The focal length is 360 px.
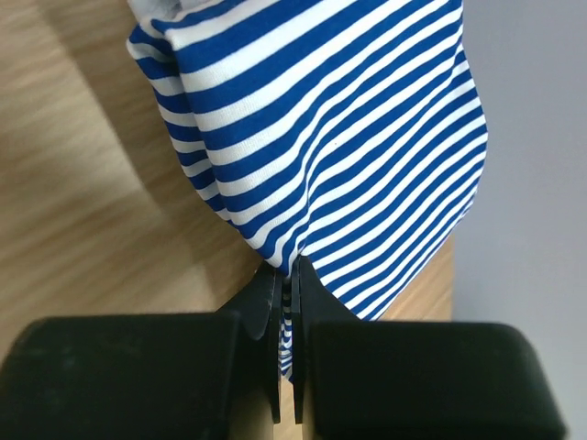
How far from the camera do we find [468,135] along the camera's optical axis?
0.645 feet

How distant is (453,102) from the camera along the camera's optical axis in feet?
0.601

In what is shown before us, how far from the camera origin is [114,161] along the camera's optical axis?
4.59 inches

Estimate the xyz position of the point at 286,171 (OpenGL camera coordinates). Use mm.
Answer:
(-3, 15, -113)

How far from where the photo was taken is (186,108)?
104 millimetres

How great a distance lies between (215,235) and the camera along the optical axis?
15.1 cm

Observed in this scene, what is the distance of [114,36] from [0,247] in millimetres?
70

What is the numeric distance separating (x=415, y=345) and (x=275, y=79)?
87 millimetres

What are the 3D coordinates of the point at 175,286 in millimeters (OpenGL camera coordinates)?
(-48, -27, -145)

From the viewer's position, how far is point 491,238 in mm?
364

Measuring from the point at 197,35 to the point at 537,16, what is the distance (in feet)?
0.820

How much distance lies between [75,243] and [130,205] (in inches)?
0.82

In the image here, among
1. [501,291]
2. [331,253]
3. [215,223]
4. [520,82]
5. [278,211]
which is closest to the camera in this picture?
[278,211]

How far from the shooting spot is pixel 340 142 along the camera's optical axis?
0.148 m

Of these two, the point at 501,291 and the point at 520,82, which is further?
the point at 501,291

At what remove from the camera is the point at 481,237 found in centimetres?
37.1

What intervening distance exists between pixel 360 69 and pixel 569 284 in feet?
1.079

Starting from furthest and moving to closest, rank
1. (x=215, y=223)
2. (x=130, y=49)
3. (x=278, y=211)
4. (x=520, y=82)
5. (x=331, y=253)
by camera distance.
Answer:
(x=520, y=82), (x=331, y=253), (x=215, y=223), (x=278, y=211), (x=130, y=49)

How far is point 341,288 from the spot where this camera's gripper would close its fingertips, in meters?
0.045

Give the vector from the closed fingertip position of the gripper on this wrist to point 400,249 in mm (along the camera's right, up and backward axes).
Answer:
(61, 1, -48)

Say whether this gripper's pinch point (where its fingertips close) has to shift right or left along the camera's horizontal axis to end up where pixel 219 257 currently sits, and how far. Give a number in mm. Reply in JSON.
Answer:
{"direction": "left", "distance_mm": 30}

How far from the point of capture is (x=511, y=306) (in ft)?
1.318

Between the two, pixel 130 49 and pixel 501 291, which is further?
pixel 501 291

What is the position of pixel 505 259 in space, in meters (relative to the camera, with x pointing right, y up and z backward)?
(0.218, -0.042, -0.367)

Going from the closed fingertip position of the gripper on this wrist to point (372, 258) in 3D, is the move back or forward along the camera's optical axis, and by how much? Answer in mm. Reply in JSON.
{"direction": "forward", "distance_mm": 38}

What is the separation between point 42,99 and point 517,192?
1.126 feet

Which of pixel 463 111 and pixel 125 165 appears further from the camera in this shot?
pixel 463 111
